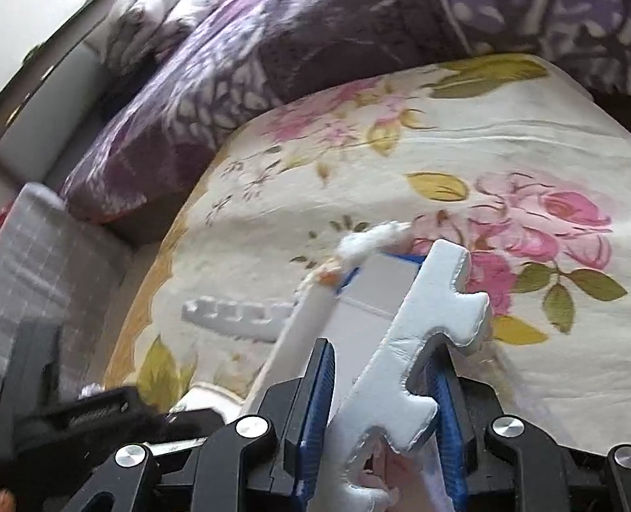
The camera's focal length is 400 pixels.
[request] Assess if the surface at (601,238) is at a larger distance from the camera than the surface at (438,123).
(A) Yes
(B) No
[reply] B
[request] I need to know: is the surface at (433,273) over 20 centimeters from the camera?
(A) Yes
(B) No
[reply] B
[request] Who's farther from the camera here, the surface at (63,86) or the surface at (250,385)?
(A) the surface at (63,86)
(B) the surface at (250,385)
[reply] A
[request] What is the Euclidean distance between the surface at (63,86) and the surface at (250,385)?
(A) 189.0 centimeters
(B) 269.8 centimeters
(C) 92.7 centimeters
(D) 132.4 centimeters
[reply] A
